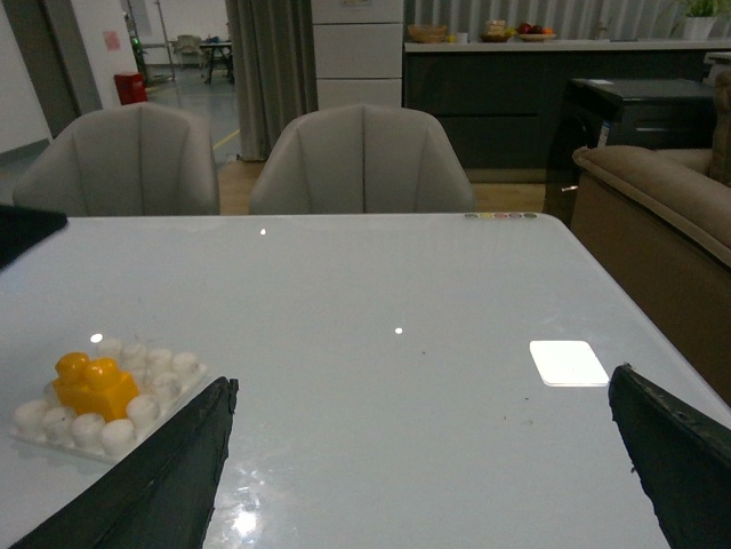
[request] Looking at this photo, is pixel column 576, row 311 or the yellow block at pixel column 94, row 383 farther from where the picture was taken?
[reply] pixel column 576, row 311
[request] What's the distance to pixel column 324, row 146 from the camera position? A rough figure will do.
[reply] around 99 cm
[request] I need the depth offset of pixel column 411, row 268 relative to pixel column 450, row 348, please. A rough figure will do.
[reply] around 17 cm
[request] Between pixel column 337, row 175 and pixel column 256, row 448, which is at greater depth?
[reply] pixel column 337, row 175
